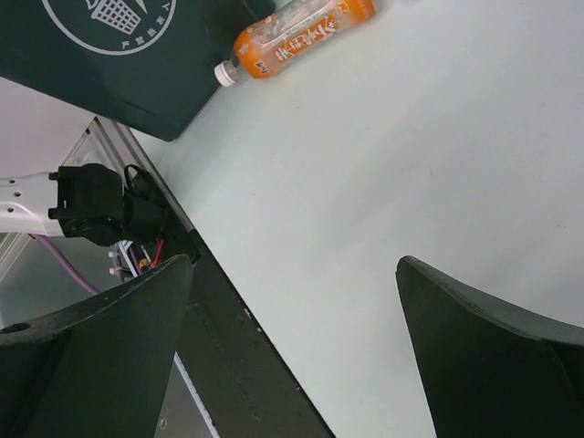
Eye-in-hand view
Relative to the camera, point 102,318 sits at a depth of 3.3 inches.
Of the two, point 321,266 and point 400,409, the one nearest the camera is point 400,409.
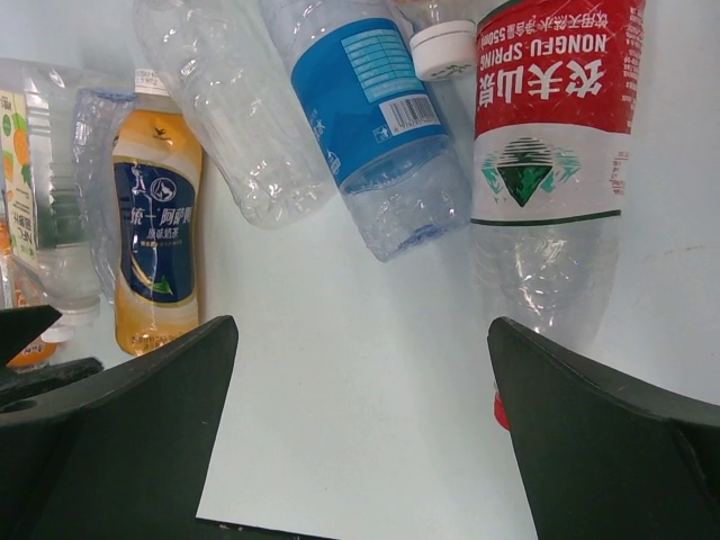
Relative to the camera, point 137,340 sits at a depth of 13.5 inches.
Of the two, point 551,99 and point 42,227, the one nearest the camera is point 551,99.
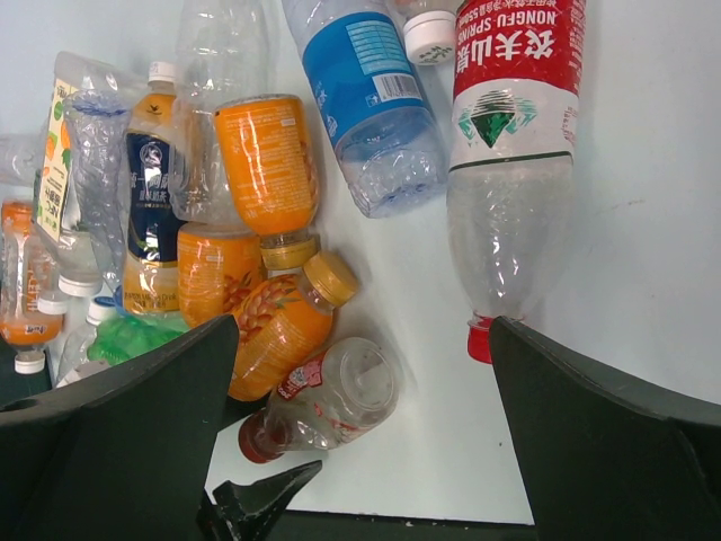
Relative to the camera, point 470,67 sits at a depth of 8.4 inches.
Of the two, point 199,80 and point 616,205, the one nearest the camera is point 616,205.
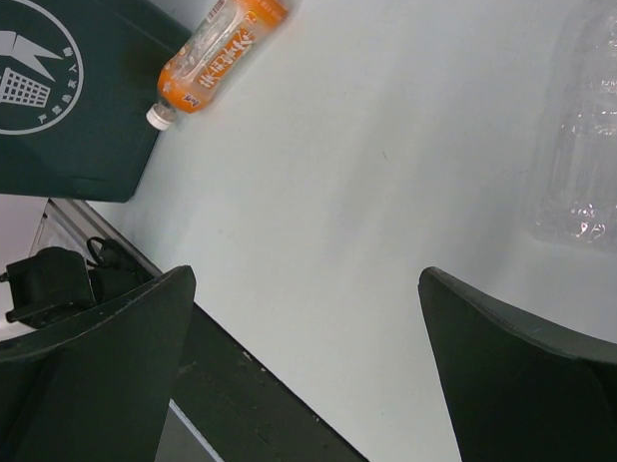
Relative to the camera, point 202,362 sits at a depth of 18.4 inches.
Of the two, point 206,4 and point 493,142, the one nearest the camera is point 493,142.
